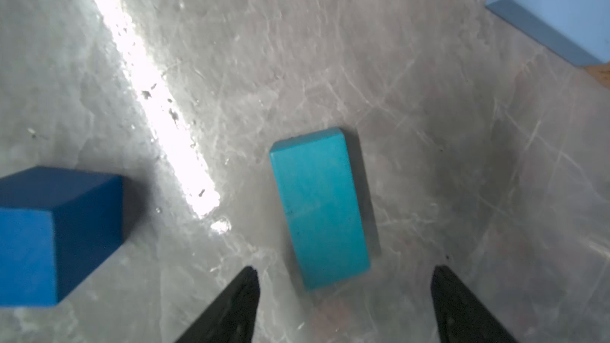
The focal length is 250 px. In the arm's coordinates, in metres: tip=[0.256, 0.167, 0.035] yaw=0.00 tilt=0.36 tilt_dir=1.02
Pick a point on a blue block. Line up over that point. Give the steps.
Blue block: pixel (44, 215)
Spot straight below the gripper: (327, 262)
Gap right in the image ≈ -0.086 m
Gap up in the image ≈ 0.032 m
Image right, in the arm's axes = (cos(yaw), sin(yaw)) = (cos(0.00), sin(0.00)) = (1.000, 0.000)
Image up, in the arm's axes = (-sin(yaw), cos(yaw)) = (0.000, 1.000)
Move = gap right * image right + gap up * image up = -0.086 * (1.000, 0.000) + 0.032 * (0.000, 1.000) = (-0.086, 0.032) m
Target = tip + move = (0.256, 0.167) + (-0.086, 0.032) = (0.170, 0.199) m
Length of the move = sqrt((-0.086)^2 + 0.032^2) = 0.092 m
Lined up before moving (within 0.02 m)? 0.092 >= 0.02, so no
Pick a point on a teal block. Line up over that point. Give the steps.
Teal block: pixel (310, 160)
Spot straight below the gripper: (327, 262)
Gap right in the image ≈ -0.006 m
Gap up in the image ≈ 0.041 m
Image right, in the arm's axes = (cos(yaw), sin(yaw)) = (cos(0.00), sin(0.00)) = (1.000, 0.000)
Image up, in the arm's axes = (-sin(yaw), cos(yaw)) = (0.000, 1.000)
Move = gap right * image right + gap up * image up = -0.006 * (1.000, 0.000) + 0.041 * (0.000, 1.000) = (-0.006, 0.041) m
Target = tip + move = (0.256, 0.167) + (-0.006, 0.041) = (0.250, 0.208) m
Length of the move = sqrt((-0.006)^2 + 0.041^2) = 0.041 m
Lined up before moving (within 0.02 m)? 0.041 >= 0.02, so no
